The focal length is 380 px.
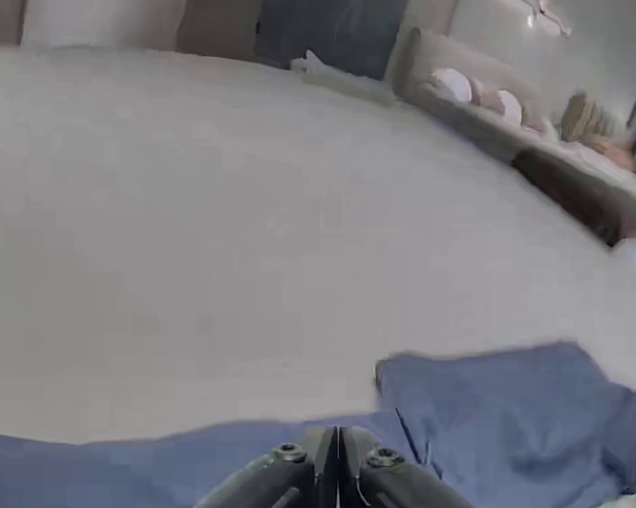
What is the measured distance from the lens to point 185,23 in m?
1.555

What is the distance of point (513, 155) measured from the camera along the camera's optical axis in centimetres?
186.2

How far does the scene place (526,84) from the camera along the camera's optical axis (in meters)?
3.089

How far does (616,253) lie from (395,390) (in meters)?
1.813

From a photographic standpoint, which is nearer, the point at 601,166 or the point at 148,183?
the point at 148,183

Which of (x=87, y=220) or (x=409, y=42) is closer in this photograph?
(x=87, y=220)

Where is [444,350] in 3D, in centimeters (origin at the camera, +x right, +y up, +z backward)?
(9.3, -7.1, -26.5)

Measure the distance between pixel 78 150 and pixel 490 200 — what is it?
62.4 cm

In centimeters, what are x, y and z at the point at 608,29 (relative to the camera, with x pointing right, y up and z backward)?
(327.7, 267.3, -304.9)

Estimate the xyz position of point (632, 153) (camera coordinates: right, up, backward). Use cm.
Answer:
(453.7, 154.8, -418.2)

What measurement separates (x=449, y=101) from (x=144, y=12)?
2167 millimetres

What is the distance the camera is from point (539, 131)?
2.920 metres

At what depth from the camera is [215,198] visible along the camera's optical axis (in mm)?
357

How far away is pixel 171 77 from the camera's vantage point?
75.0 cm

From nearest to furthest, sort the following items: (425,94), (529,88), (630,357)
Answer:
1. (630,357)
2. (425,94)
3. (529,88)

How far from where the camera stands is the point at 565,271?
47.3cm

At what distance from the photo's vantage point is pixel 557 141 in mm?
3040

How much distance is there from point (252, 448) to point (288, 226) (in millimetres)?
221

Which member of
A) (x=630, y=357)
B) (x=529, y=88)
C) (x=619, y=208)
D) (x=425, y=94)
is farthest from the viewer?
(x=529, y=88)

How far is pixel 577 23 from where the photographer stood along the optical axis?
2.940 m

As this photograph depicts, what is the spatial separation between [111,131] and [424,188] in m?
0.446

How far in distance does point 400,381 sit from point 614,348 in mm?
312

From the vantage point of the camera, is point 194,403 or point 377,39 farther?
point 377,39
